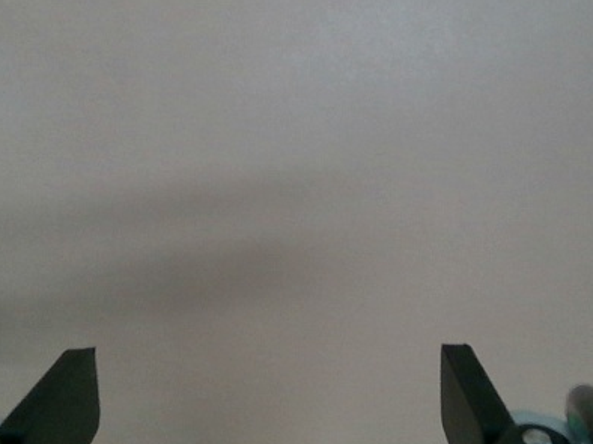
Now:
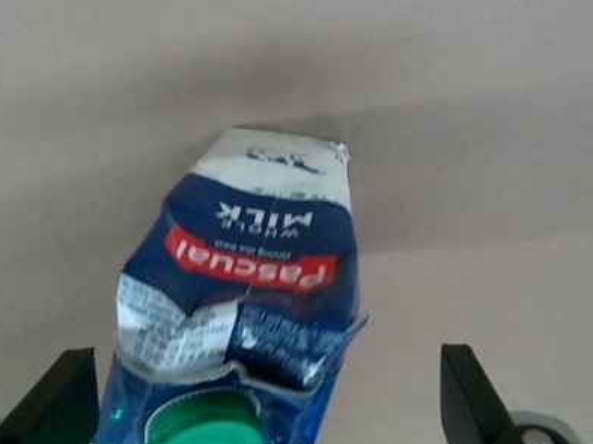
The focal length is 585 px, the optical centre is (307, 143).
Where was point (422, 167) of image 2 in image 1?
[391, 222]
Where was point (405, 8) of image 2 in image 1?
[388, 134]
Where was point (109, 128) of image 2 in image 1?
[217, 184]
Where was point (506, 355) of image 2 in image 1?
[435, 347]
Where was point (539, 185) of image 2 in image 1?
[456, 239]
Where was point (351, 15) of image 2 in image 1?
[359, 135]
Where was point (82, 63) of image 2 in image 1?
[209, 146]
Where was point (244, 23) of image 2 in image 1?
[302, 133]
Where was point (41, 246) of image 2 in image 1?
[162, 251]
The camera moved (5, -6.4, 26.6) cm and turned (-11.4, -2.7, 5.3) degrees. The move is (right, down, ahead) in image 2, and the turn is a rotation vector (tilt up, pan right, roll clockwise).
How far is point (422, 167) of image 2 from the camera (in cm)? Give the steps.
Match in image 1: (391, 222)
Lens distortion: small
Without the rotation = (391, 222) rotated by (11.4, 2.7, -5.3) degrees = (420, 96)
Shift in y = 96 - 167 = -71 px
Pixels from centre = 96 - 143 = -47 px
Depth = (focal length * move down - pixels from centre * move ahead) / shift = (585 * (-6.4) - (-47) * 26.6) / (-71) = (-3744 - (-1250.2)) / (-71) = -2493.8 / (-71) = 35.1 cm
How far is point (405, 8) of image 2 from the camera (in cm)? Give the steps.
Match in image 1: (388, 134)
Lens distortion: small
Without the rotation = (388, 134) rotated by (11.4, 2.7, -5.3) degrees = (412, 6)
Shift in x = 412 - 405 = 7 px, too small to triangulate
Depth by eye: about 31.9 cm
